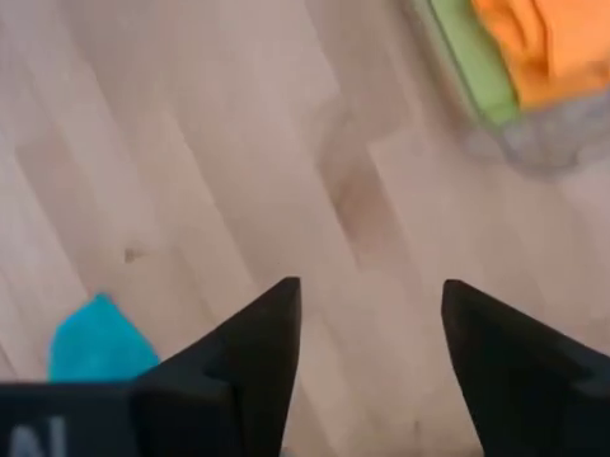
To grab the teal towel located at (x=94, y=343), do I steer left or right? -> Left
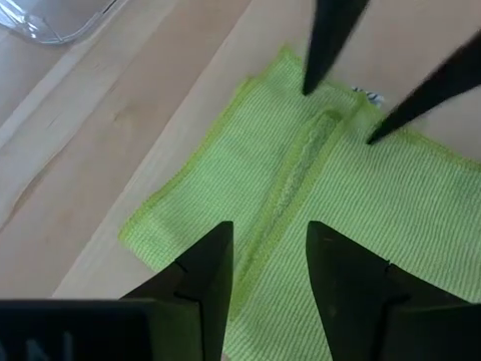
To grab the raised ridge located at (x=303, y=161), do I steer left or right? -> Right
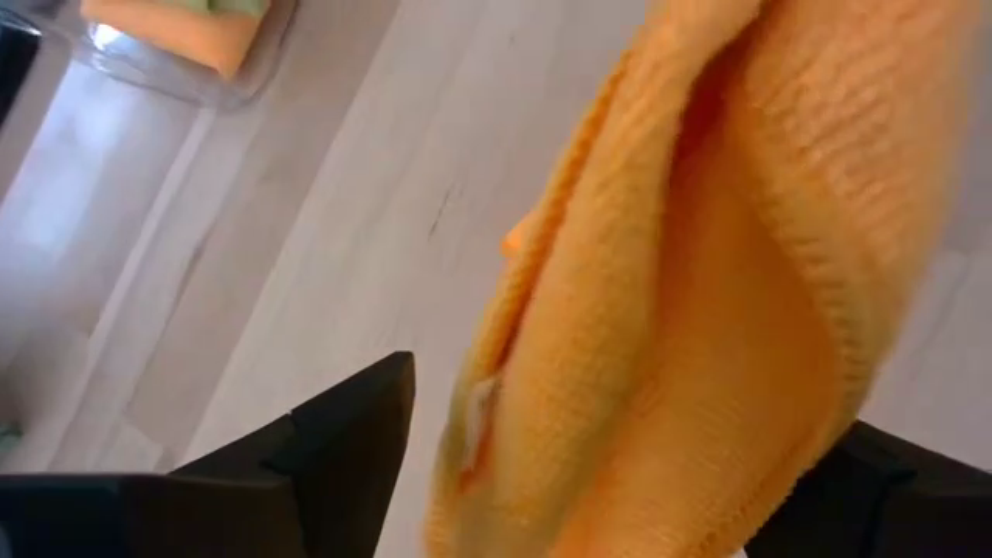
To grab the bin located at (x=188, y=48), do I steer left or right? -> Left
